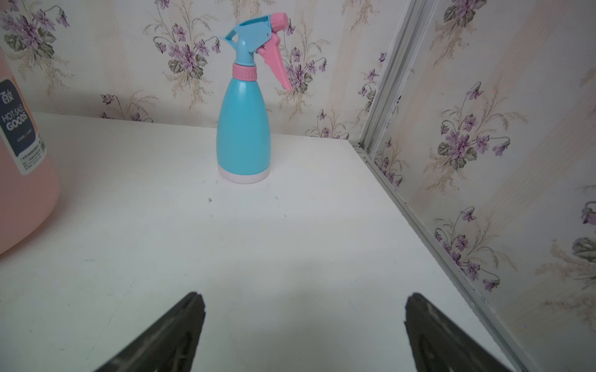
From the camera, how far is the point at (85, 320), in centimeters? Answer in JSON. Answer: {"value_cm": 16.5}
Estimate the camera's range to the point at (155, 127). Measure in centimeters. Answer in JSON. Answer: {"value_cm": 40.8}
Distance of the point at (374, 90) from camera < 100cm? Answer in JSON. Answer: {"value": true}
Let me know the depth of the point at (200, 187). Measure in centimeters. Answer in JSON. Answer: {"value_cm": 30.2}
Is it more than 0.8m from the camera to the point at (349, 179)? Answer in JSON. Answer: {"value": false}
